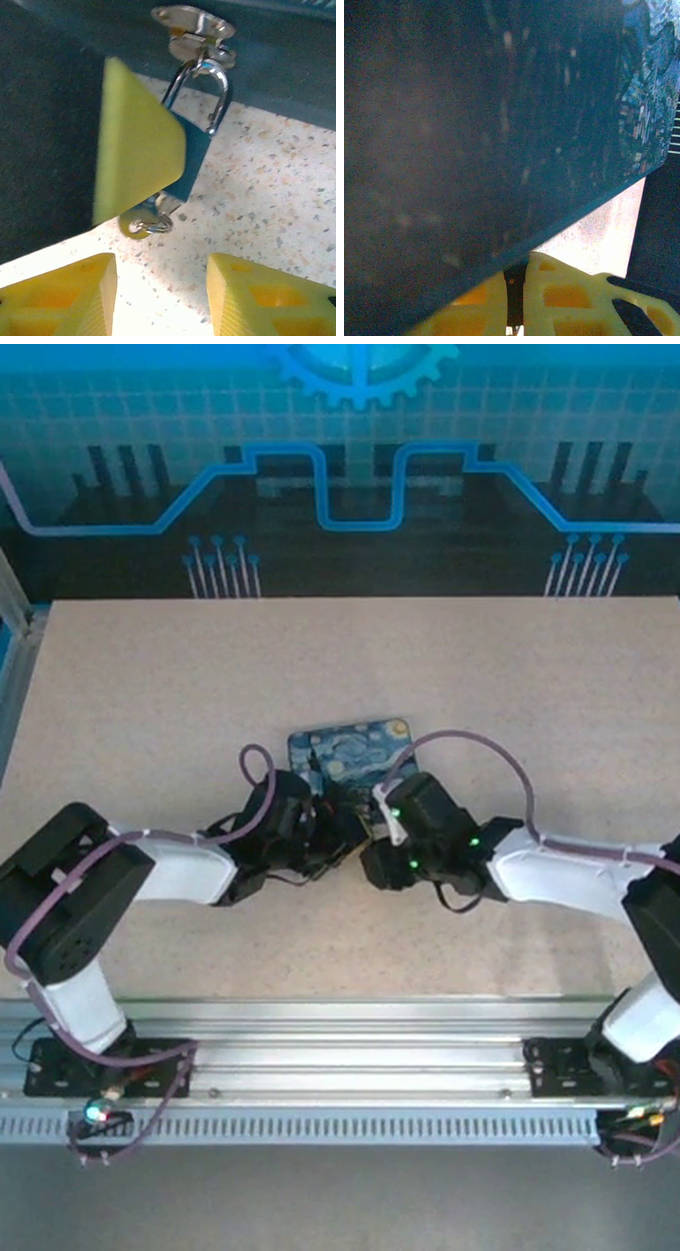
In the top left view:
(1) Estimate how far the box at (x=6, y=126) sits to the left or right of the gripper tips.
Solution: 0.027 m to the left
